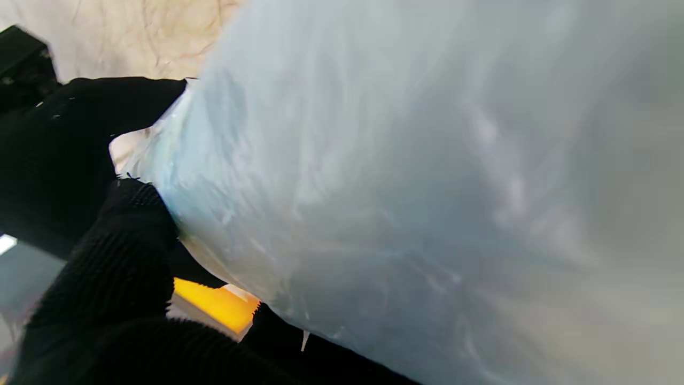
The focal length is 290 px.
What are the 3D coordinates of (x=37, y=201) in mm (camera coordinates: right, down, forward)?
(-130, 0, 125)

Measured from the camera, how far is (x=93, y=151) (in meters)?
0.132

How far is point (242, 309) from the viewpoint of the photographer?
1.627 ft

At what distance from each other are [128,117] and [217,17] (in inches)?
2.60

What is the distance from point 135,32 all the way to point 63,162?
0.375 feet

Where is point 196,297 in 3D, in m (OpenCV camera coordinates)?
(-0.255, 0.176, 0.536)

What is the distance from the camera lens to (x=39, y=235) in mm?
131

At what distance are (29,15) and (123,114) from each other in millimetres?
250

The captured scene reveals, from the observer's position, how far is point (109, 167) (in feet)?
0.454

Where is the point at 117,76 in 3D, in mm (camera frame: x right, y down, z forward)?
(-182, -105, 242)

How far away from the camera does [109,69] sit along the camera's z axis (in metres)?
0.242

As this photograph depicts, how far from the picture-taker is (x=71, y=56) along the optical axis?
26.5 cm

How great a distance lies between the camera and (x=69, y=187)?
0.426 ft

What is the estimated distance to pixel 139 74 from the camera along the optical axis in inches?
8.72

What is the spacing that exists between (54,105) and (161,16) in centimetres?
8.3

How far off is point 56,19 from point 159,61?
0.129 metres

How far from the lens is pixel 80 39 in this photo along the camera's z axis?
0.236 m
